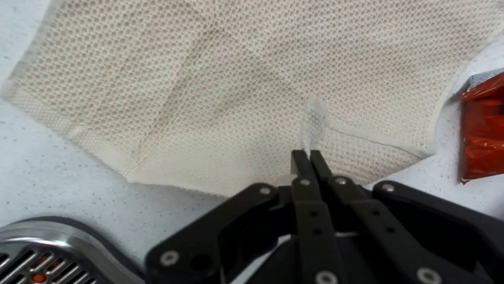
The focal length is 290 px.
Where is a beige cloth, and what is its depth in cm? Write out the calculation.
Position in the image: (189, 87)
Opposite edges: (8, 97), (445, 97)
Size in pixels = 445 - 8 = 437 px
Physical size ≈ 40.8 cm
Depth = focal length × physical size / size in pixels = 290 × 40.8 / 437 = 27.1 cm
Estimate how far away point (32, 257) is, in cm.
24.4
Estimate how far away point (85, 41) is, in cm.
22.8
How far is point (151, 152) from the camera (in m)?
0.27
